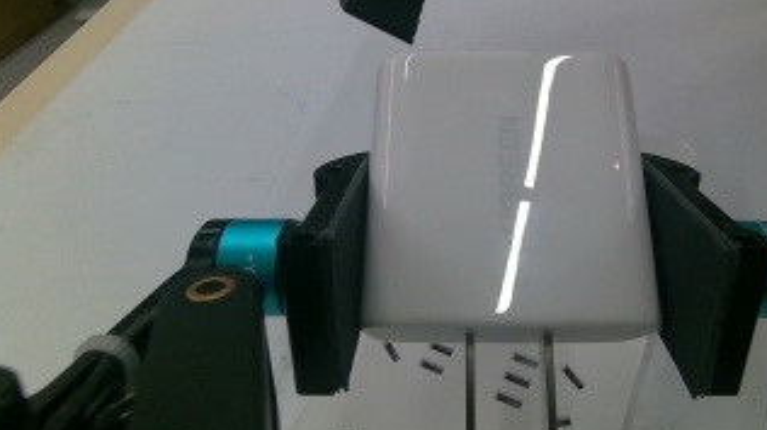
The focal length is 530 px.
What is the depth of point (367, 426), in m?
0.151
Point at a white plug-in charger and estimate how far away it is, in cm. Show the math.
Location: (513, 256)
Edge pixels: (370, 197), (644, 197)
Size in pixels = 644 − 370 = 274 px
True size ≈ 4.2 cm
Distance = focal length × true size ÷ size in pixels = 530 × 4.2 ÷ 274 = 8.1 cm
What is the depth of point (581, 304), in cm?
7.5
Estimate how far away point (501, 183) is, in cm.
8.1
